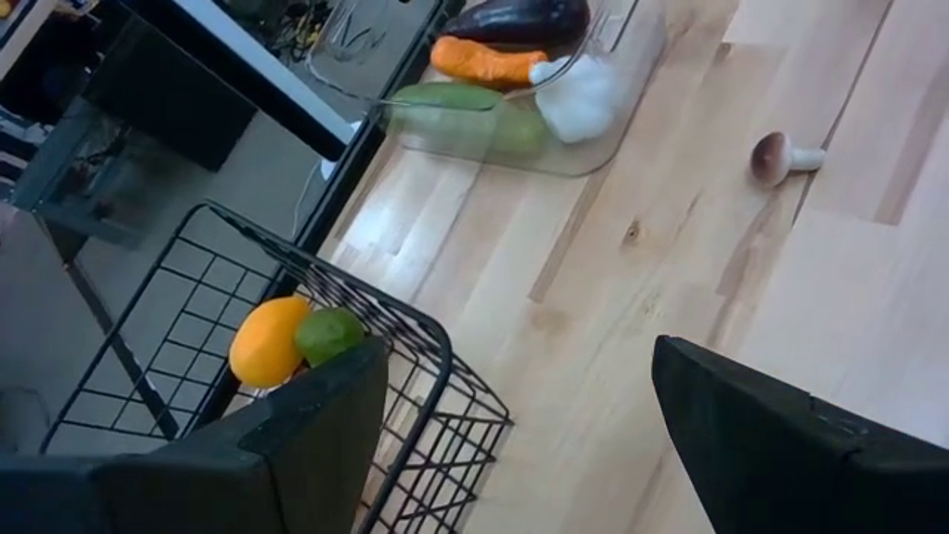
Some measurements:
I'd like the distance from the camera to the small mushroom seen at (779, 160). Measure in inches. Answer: 10.4 inches
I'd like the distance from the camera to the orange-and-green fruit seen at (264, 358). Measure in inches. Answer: 14.7 inches
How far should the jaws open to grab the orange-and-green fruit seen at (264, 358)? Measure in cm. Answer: 4.8 centimetres
